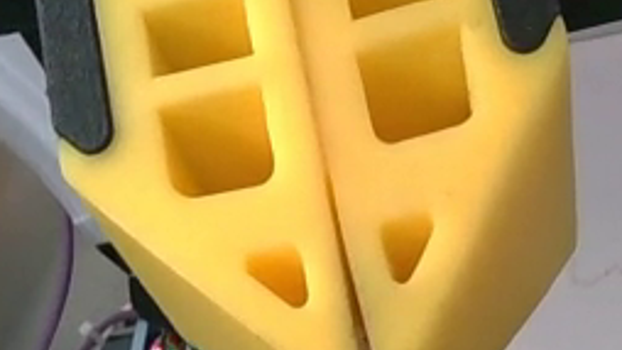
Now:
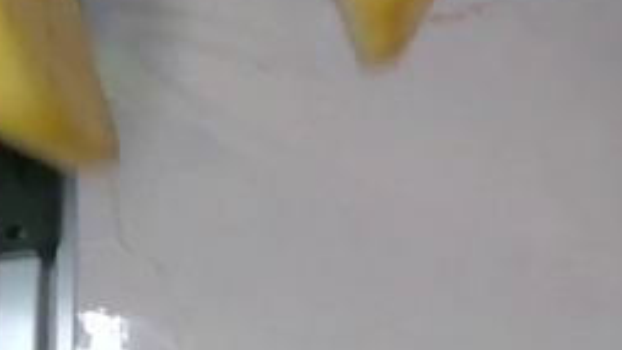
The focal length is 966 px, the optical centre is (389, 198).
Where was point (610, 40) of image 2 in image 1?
out of view
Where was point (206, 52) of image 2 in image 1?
hidden
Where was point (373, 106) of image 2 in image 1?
out of view
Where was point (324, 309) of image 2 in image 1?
out of view
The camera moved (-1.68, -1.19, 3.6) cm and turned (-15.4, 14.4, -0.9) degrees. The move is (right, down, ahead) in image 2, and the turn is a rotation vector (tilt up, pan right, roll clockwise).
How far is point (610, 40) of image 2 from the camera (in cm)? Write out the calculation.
Match in image 1: out of view, so can't triangulate
Estimated depth ≈ 50.8 cm
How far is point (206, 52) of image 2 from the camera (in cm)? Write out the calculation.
Match in image 1: hidden, so can't triangulate
Estimated depth ≈ 51.5 cm
